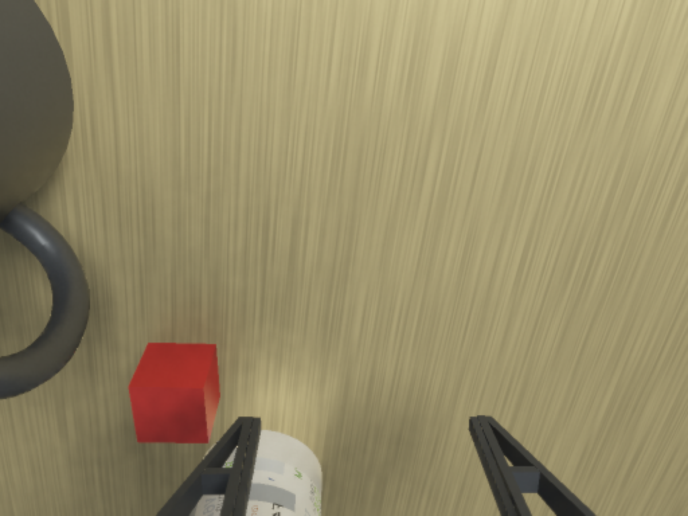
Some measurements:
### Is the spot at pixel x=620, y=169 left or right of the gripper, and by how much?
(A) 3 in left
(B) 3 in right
B

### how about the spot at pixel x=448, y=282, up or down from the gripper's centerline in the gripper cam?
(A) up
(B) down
A

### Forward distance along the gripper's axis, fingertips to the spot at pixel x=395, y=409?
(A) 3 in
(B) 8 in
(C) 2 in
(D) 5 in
A

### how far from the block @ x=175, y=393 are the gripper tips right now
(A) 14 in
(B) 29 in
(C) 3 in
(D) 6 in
C

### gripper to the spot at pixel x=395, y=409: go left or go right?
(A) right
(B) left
A

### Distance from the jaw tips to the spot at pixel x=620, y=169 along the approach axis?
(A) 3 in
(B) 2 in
B

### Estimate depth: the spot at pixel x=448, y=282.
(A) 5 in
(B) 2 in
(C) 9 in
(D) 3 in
C

